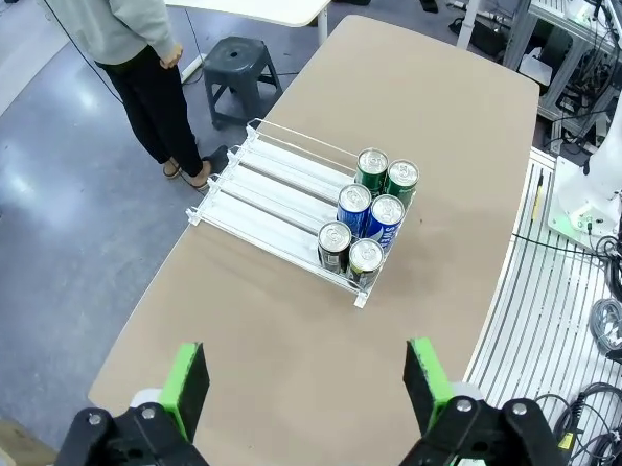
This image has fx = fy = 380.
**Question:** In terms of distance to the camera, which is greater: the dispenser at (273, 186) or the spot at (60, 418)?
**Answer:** That would be the spot at (60, 418).

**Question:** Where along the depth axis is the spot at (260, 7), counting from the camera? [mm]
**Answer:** Looks like 1030 millimetres.

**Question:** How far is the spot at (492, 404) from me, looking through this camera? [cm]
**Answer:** It's roughly 68.5 centimetres from the lens.

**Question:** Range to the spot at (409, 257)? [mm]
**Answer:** 687 millimetres or so.

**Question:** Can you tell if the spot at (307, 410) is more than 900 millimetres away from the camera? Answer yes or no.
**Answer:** No.

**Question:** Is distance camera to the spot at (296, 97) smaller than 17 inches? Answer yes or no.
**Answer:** No.

